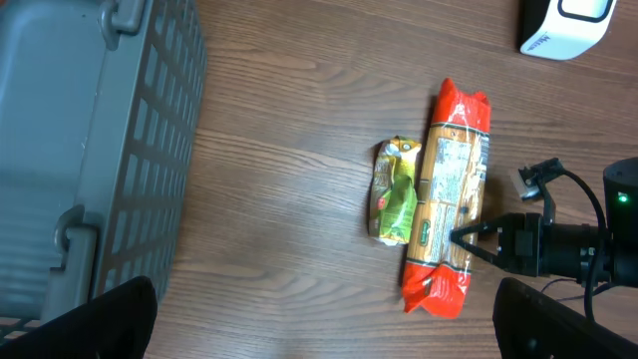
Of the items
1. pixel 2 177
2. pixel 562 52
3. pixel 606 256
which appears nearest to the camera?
pixel 606 256

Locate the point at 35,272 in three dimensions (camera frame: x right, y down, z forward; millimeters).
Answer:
(-340, 110, 381)

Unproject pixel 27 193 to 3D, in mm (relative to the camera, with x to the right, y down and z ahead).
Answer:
(-354, 16, 386)

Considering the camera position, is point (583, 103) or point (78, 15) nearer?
point (78, 15)

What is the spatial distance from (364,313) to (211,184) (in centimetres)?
26.1

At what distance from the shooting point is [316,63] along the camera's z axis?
1.455 feet

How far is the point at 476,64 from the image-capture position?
18.41 inches

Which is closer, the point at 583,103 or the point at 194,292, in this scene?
the point at 194,292

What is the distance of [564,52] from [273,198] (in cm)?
46.2

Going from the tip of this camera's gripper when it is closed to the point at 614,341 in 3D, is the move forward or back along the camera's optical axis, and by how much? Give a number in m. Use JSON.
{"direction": "back", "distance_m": 0.033}

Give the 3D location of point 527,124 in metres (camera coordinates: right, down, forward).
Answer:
(0.302, -0.082, 0.469)

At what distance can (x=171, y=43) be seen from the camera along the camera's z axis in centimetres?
24.5

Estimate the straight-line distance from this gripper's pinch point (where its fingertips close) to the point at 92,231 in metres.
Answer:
0.12

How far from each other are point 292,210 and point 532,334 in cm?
36.5

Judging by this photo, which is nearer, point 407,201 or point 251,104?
point 407,201

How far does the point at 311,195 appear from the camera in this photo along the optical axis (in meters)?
0.43

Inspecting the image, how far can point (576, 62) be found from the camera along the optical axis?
0.48 meters

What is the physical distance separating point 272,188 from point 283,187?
0.56 inches

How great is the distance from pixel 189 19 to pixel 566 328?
33.1cm

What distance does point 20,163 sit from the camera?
0.39m

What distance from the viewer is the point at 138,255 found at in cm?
24.3

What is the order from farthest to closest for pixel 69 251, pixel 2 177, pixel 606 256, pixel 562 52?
1. pixel 562 52
2. pixel 2 177
3. pixel 606 256
4. pixel 69 251

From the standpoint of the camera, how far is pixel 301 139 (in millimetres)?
434

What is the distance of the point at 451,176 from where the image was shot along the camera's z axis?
40.7 centimetres

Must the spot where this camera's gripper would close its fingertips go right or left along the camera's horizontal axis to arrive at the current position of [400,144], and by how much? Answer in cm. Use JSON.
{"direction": "right", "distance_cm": 9.6}

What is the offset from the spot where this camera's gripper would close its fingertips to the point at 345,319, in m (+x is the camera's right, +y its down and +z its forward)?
(0.033, 0.148, 0.327)

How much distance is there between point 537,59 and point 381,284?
1.328 feet
